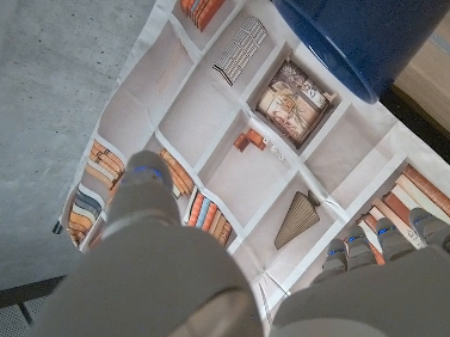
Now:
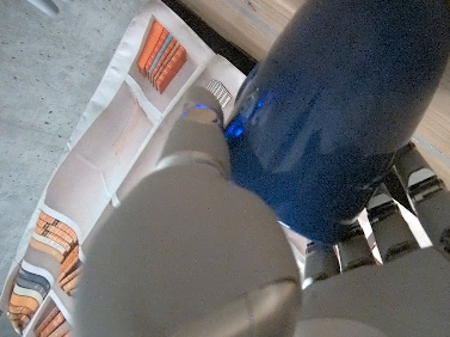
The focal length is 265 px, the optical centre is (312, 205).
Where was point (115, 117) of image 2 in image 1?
[159, 56]
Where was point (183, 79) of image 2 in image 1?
[222, 17]
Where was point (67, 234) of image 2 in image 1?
[115, 164]
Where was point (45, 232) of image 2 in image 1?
[98, 160]
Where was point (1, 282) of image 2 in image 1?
[62, 205]
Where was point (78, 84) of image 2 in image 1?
[126, 26]
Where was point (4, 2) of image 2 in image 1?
out of view
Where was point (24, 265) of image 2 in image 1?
[81, 188]
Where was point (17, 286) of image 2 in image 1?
[75, 205]
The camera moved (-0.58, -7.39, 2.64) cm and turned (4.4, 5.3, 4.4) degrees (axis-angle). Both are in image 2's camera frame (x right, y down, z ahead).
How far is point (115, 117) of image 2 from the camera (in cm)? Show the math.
Same point in image 1: (159, 56)
Lens distortion: small, but non-square pixels can throw off triangulation
Depth by eye ≈ 64.1 cm
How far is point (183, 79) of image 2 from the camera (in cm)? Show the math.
Same point in image 1: (222, 17)
Lens distortion: small, but non-square pixels can throw off triangulation
Depth by eye ≈ 59.4 cm
